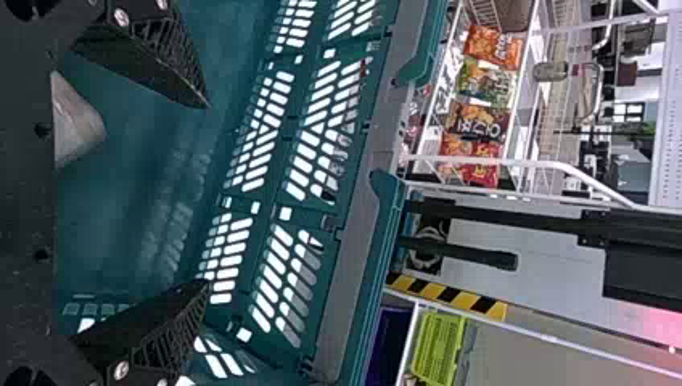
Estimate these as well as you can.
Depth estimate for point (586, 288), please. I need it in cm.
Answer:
161 centimetres
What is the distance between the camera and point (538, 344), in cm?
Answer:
165 centimetres
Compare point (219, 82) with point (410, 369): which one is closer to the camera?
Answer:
point (219, 82)
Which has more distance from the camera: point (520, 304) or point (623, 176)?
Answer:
point (623, 176)
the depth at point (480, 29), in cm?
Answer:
139 centimetres
